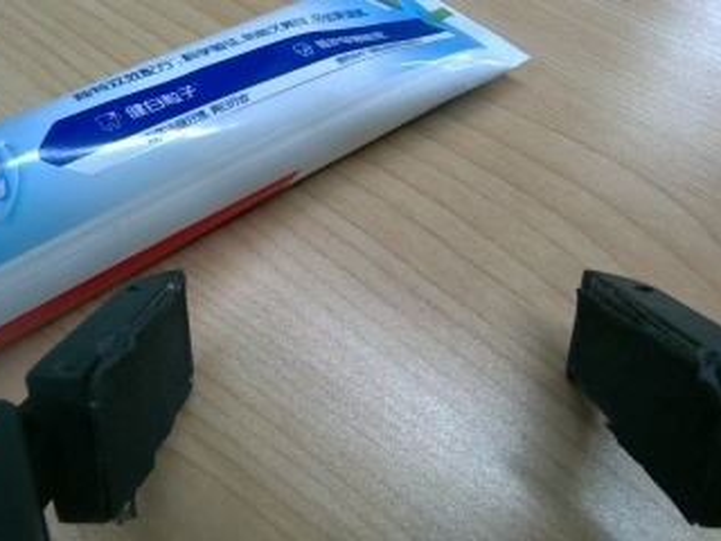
Relative to the camera, the toothpaste tube at (143,158) sits at a depth of 9.5 centimetres.
The range from the camera to the point at (431,332) is 10.9 centimetres.
The z-distance from the camera to the point at (129,172) is 9.4 centimetres.
The direct distance between the point at (677,185) and the toothpaste tube at (143,158) works out to 13.0 centimetres.
